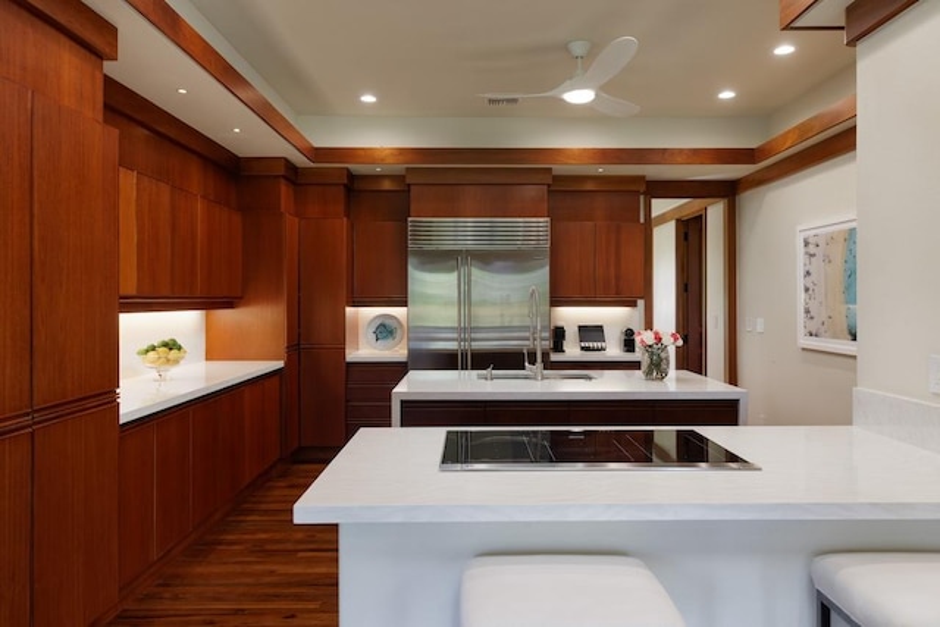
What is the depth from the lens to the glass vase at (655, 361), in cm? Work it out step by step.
Edges: (655, 345), (655, 380)
Physical span across the view ~ 21.2 cm
Span in the image = 380 - 345 = 35 px
Focal length ~ 580 px
Distance = focal length * physical span / span in the image = 580 * 21.2 / 35 = 351.3 cm
